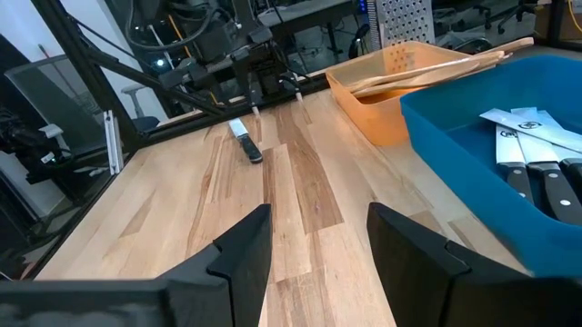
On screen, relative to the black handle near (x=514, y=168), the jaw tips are lower.
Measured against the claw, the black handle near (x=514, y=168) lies right.
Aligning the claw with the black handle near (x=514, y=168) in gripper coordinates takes 8.1 in to the right and 2.0 in down.
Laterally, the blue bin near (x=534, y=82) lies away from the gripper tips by 11.3 in to the right.
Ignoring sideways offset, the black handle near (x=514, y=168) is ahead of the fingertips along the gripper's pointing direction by 6.9 in.
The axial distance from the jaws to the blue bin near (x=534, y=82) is 11.2 in.
